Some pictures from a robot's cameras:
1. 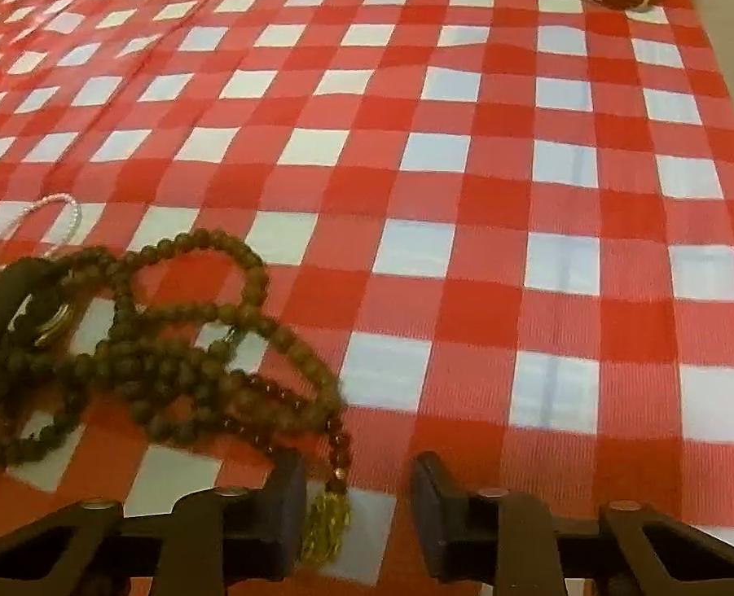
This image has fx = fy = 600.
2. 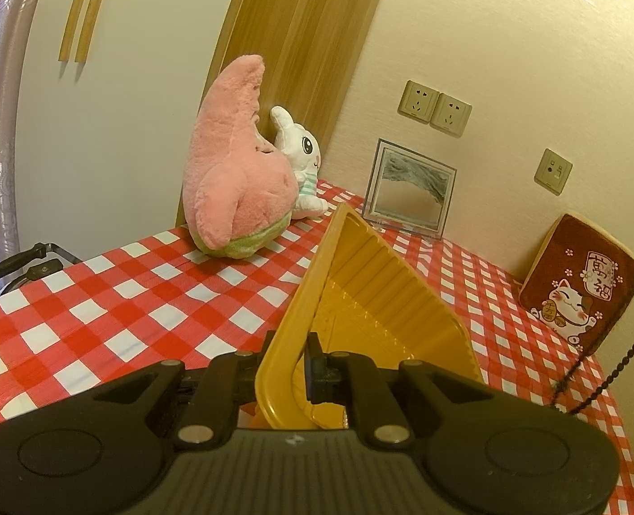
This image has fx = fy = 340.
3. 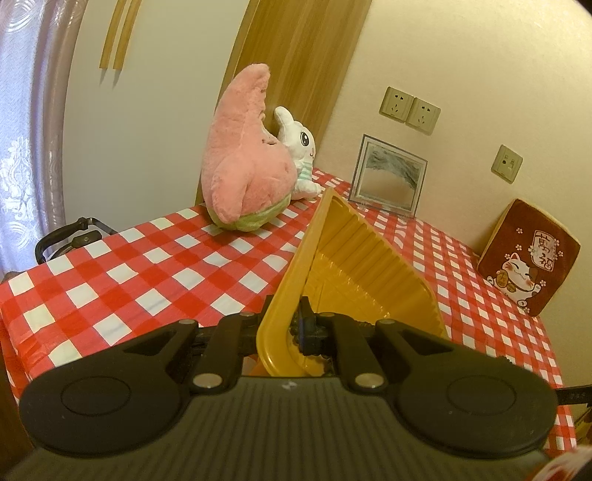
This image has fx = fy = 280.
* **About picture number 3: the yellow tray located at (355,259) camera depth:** 33.7 centimeters
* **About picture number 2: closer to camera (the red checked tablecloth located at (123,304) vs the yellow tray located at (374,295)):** the red checked tablecloth
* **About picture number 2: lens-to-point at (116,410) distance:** 5.8 centimeters
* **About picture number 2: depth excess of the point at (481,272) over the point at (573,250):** 16.7 centimeters
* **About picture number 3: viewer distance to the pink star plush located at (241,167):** 33.2 centimeters
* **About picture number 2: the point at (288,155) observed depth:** 50.9 centimeters
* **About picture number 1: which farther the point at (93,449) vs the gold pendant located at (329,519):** the point at (93,449)
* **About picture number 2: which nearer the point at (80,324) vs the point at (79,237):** the point at (80,324)
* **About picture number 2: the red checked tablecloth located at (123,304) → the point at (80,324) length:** 4.9 centimeters
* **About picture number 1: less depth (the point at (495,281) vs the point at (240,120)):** the point at (495,281)
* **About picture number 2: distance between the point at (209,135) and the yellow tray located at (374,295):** 25.6 centimeters
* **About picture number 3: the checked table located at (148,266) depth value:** 28.3 centimeters
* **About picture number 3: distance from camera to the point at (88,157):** 63.8 centimeters
